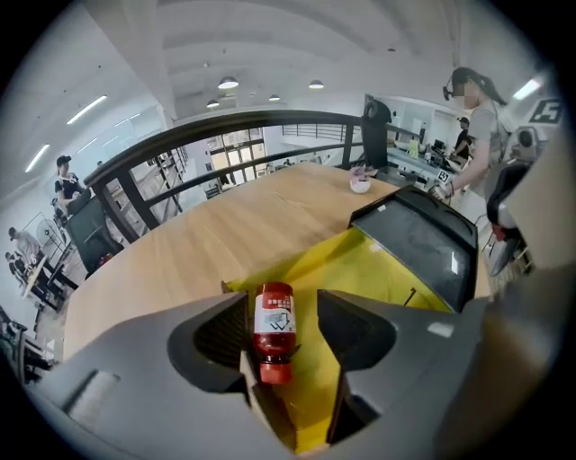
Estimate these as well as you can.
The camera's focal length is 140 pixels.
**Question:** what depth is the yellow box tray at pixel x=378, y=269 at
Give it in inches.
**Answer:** The camera is 7.6 in from the yellow box tray at pixel x=378, y=269.

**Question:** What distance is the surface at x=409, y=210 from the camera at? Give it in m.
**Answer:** It's 0.215 m away.

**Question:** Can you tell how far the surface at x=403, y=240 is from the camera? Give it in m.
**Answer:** 0.166 m from the camera.

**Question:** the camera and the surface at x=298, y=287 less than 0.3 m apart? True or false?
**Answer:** true

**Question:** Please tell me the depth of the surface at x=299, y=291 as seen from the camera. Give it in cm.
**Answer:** It's 18.3 cm away.

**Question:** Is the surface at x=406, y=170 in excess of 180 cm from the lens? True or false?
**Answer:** false

